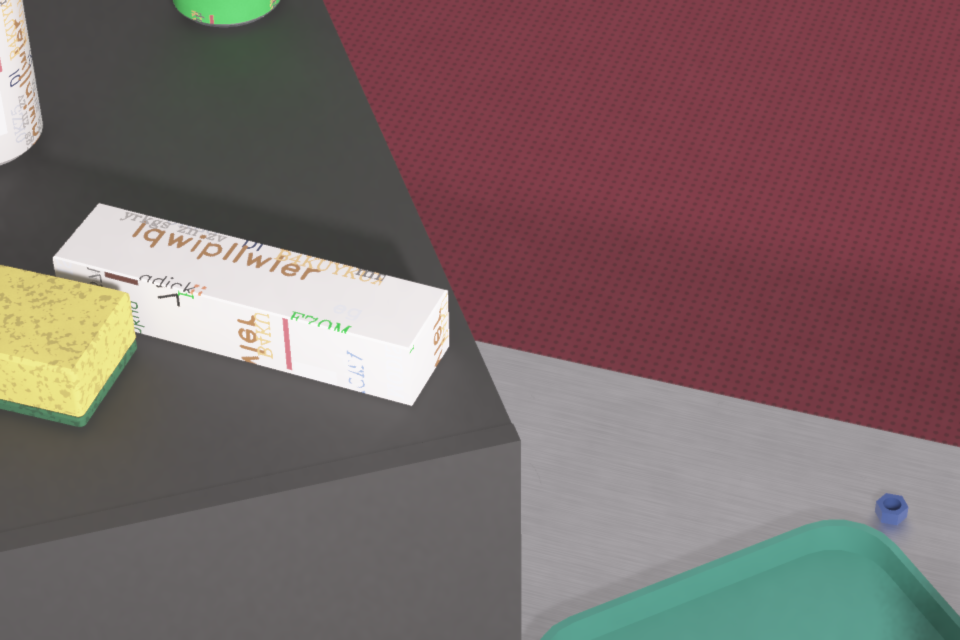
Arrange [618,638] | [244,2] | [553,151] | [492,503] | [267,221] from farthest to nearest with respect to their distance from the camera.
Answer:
[553,151], [618,638], [244,2], [267,221], [492,503]

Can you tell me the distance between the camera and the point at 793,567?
1.599 m

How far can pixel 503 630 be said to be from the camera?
48.57 inches

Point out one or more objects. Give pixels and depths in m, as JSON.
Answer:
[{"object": "box", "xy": [264, 302], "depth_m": 1.171}]

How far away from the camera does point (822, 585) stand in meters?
1.586

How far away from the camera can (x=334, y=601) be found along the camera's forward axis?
1183mm

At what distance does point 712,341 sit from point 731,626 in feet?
4.749

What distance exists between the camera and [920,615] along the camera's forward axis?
156.5 cm

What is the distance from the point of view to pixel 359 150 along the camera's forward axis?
1.328 meters

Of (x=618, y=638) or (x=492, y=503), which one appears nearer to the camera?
(x=492, y=503)

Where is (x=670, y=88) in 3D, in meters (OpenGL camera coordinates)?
(0.272, 0.331, -3.406)

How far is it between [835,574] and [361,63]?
1.990 meters

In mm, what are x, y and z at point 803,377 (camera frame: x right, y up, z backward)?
(399, -71, -2938)

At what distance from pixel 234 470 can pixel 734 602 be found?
536 mm

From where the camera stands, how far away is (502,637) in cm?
123.7

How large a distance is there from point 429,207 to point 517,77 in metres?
0.325

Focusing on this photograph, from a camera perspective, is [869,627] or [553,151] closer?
[869,627]

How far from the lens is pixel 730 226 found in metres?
3.165
